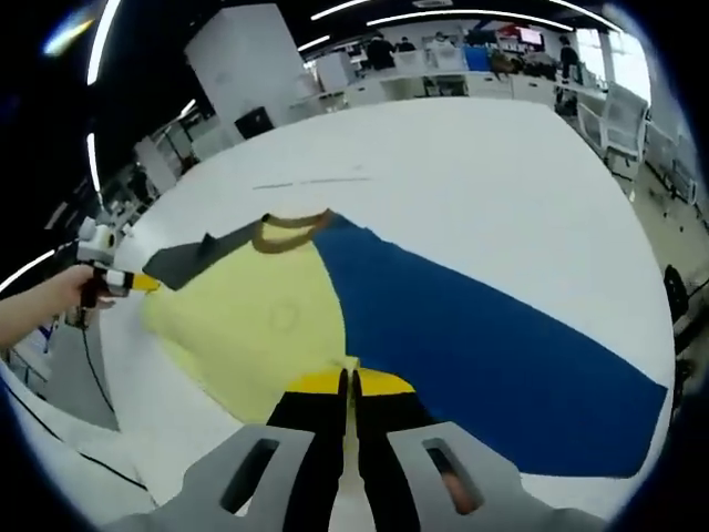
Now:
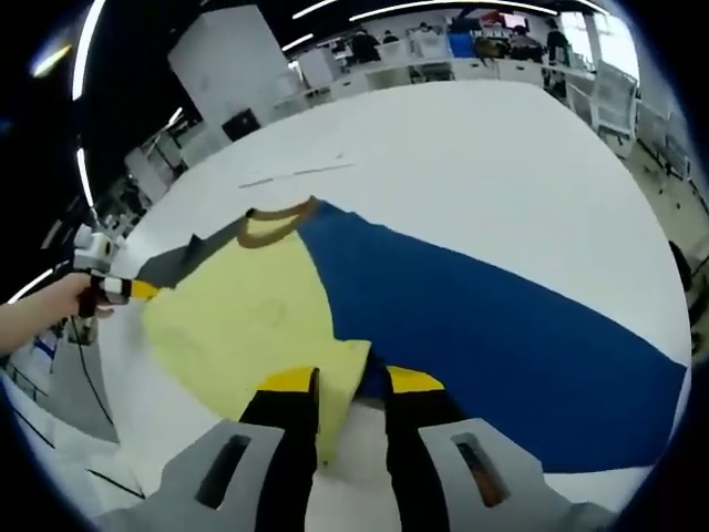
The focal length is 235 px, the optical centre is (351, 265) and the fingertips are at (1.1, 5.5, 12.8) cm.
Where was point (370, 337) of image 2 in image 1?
[370, 351]
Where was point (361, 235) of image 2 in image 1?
[374, 251]
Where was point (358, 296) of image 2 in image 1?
[370, 310]
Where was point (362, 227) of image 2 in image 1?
[375, 244]
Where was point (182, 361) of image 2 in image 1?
[190, 356]
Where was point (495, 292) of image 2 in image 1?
[493, 312]
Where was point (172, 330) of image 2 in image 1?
[181, 325]
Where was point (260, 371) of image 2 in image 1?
[276, 372]
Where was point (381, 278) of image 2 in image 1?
[391, 294]
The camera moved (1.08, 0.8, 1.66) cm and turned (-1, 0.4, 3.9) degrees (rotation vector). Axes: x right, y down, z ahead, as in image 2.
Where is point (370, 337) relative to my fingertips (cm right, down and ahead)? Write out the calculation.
In image 1: (370, 351)
Lens distortion: too large to triangulate
Depth by eye ≈ 15.0 cm
Right of the camera = (x − centre x) × depth / focal length = (370 − 351) × 15.0 / 235 = 1.2 cm
Down from the camera = (y − centre y) × depth / focal length = (337 − 265) × 15.0 / 235 = 4.6 cm
Offset = (right, down, depth) − fingertips = (1.2, 4.6, 15.0) − (1.1, 5.5, 12.8) = (0.1, -0.9, 2.2) cm
Would the fingertips close on that exact spot? no
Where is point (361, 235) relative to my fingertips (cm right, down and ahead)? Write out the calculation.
In image 1: (374, 251)
Lens distortion: small
With the camera's turn undone = (374, 251) rotated by (1, -0.4, -3.9) degrees = (371, 245)
Parallax in x = 371 − 361 = 10 px
Pixels from centre = 371 − 351 = 20 px
Depth = (focal length × move right − pixels from centre × move ahead) / parallax = (235 × 1.08 − 20 × 1.66) / 10 = (253.8 − 33.2) / 10 = 220.6 / 10 = 22.1 cm
Right of the camera = (x − centre x) × depth / focal length = (361 − 351) × 22.1 / 235 = 0.9 cm
Down from the camera = (y − centre y) × depth / focal length = (235 − 265) × 22.1 / 235 = -2.8 cm
Offset = (right, down, depth) − fingertips = (0.9, -2.8, 22.1) − (1.1, 5.5, 12.8) = (-0.2, -8.3, 9.3) cm
Would the fingertips close on that exact spot? no
